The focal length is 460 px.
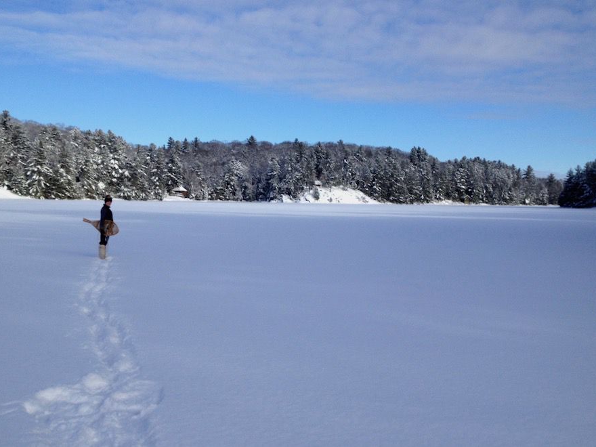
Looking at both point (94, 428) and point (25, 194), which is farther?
point (25, 194)

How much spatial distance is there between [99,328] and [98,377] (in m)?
1.65

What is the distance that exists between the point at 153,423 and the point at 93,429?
1.36 feet

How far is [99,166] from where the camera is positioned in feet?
236

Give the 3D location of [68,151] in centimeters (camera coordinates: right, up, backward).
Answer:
(-3255, 1022, -6527)

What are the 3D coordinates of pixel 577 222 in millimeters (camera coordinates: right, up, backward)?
(19185, 73, -32095)

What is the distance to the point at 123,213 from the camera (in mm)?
34304

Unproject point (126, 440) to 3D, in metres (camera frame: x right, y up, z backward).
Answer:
(-1.18, -1.50, -3.19)

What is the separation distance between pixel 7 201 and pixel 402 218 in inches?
1635

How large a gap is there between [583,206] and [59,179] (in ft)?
274

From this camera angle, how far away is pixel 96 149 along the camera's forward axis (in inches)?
2951

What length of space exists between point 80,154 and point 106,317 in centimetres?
7225

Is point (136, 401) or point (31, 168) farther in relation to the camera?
point (31, 168)

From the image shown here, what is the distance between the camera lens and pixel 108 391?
3886 millimetres

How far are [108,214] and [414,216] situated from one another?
1193 inches

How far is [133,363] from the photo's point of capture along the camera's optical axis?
14.9ft

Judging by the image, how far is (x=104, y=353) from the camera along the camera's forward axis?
4.79 metres

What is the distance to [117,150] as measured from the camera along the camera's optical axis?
253ft

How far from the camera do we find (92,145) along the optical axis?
252 ft

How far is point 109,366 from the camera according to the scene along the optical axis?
14.6 ft

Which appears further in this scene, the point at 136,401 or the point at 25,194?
the point at 25,194
